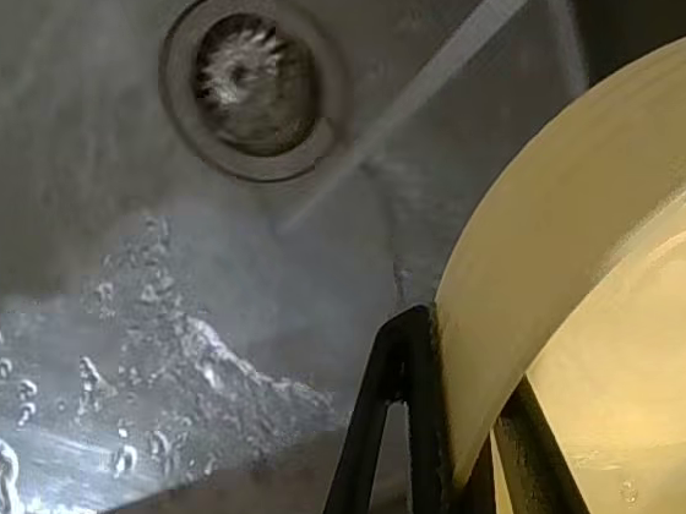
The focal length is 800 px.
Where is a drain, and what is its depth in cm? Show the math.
Position in the image: (252, 82)
Endpoints: (171, 117), (332, 55)
Apparent span = sqrt((332 - 171)**2 + (117 - 55)**2) = 173 px
True span ~ 11.2 cm
Depth = focal length * true span / apparent span = 800 * 11.2 / 173 = 51.8 cm
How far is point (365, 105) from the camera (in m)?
0.52
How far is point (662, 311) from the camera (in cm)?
16.1
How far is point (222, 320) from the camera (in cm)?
48.3
